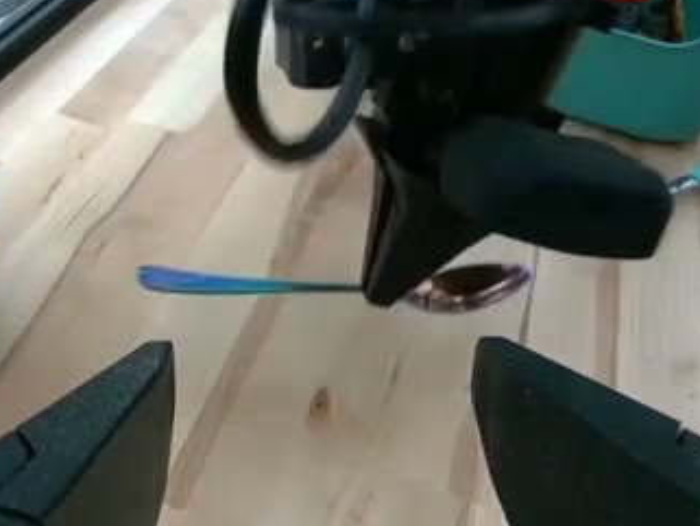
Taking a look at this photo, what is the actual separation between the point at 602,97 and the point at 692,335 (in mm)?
167

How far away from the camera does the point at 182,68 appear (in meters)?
0.482

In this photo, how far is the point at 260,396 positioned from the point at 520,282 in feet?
0.493

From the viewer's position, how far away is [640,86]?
45.0 centimetres

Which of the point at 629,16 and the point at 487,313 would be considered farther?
the point at 629,16

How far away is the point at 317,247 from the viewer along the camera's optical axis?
381 mm

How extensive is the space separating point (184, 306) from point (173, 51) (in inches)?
9.42

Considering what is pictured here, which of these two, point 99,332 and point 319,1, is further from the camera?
point 99,332

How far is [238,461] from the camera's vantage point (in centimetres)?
28.8

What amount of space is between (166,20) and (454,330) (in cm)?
33.6

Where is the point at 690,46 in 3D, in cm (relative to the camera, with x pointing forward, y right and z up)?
(42.3, 19.2, 12.3)

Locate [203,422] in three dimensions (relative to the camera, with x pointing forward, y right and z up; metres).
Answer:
(0.298, -0.063, -0.068)

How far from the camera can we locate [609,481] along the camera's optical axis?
0.076 metres

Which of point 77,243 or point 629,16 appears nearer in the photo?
point 77,243

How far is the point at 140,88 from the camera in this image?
1.510ft

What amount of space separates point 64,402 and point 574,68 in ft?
1.430

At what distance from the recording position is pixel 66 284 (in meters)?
0.339

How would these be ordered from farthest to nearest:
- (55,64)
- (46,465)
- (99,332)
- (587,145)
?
(55,64), (99,332), (587,145), (46,465)

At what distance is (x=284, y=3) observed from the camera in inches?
9.24

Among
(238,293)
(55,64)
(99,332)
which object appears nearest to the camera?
(99,332)

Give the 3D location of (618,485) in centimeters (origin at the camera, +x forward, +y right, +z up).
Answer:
(7.5, 2.7, -2.2)

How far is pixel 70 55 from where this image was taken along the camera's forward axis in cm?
47.7

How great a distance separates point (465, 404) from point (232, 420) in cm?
10.4
